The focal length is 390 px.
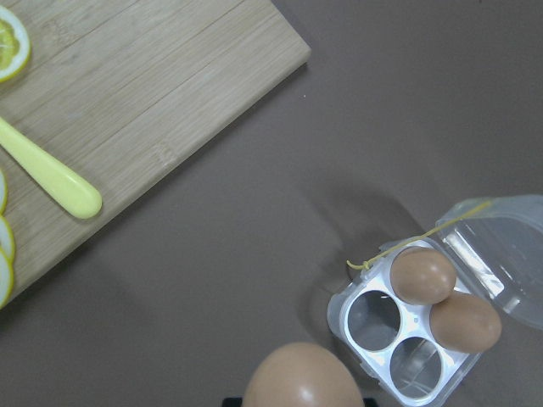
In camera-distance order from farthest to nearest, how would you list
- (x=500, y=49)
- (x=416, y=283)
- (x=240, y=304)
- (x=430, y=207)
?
(x=500, y=49) > (x=430, y=207) > (x=240, y=304) > (x=416, y=283)

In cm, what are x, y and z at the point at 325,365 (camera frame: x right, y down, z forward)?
(1.9, 5.8, 14.2)

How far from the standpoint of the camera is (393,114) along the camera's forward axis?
345mm

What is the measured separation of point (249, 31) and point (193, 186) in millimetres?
128

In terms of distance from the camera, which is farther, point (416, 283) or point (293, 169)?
point (293, 169)

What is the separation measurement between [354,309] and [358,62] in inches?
8.28

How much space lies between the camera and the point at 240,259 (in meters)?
0.302

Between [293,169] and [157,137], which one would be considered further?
[293,169]

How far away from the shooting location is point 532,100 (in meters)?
0.379

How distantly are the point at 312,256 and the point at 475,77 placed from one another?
23.1 cm

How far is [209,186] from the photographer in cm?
30.4

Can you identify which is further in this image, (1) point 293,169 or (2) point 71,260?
(1) point 293,169

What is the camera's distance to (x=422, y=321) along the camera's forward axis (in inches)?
11.61

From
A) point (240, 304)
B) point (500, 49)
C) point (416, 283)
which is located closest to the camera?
point (416, 283)

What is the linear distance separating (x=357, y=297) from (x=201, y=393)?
132 mm

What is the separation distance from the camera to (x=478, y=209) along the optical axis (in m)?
0.244

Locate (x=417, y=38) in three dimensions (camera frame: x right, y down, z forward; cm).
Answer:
(13.3, -15.3, 36.0)

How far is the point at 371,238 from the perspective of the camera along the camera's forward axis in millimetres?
326

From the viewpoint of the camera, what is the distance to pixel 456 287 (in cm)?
30.4

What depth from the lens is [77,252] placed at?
0.279m

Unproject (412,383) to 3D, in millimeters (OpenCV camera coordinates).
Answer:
(106, 134, 297)

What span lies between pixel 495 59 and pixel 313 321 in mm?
300

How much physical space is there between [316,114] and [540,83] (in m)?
0.236
